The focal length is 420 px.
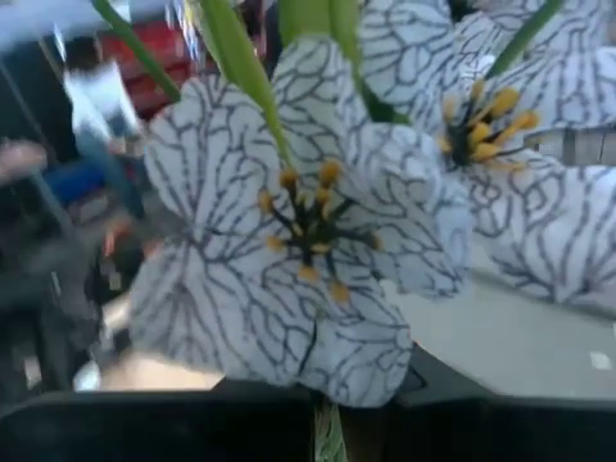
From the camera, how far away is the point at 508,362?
4.844 feet

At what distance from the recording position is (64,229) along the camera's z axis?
2.928 metres

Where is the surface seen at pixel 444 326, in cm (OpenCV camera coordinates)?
(55.0, 38.7, 169.9)

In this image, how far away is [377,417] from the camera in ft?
0.216

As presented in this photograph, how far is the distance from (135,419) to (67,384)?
77.0cm

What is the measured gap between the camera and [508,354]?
1.510 m

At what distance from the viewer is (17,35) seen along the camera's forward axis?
12.079 feet

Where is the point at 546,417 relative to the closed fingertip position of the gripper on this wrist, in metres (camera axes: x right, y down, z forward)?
(0.015, -0.003, -0.074)

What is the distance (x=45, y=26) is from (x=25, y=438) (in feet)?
16.084

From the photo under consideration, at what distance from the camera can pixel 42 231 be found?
2.993 m

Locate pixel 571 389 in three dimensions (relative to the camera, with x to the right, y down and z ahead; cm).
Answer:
(83.5, 50.3, 134.2)

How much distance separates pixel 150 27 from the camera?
13.317 ft

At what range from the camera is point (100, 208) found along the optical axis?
3.357 m

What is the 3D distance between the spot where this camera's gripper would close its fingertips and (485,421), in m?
0.072

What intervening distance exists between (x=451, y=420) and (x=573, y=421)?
1.2 centimetres

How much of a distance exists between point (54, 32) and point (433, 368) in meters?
4.876

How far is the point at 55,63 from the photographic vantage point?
12.579ft

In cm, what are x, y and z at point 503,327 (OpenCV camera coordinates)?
(75.2, 37.4, 162.7)

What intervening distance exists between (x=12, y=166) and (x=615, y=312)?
2.885 metres

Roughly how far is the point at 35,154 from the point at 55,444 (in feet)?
8.922
